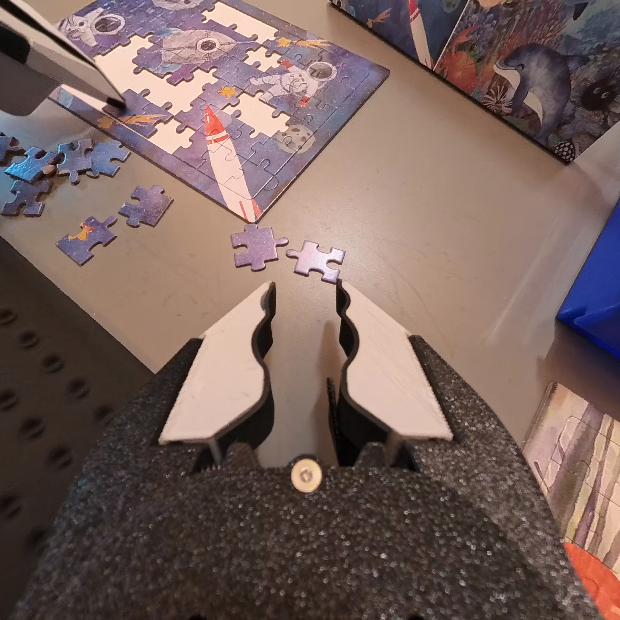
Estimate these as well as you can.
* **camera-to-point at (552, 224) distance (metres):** 0.204
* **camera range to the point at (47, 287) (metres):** 0.168
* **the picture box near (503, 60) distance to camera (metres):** 0.216
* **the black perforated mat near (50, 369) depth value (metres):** 0.139
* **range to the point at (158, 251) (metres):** 0.187
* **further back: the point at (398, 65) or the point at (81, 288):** point at (398, 65)
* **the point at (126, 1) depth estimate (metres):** 0.273
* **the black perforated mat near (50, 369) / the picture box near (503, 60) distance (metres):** 0.391
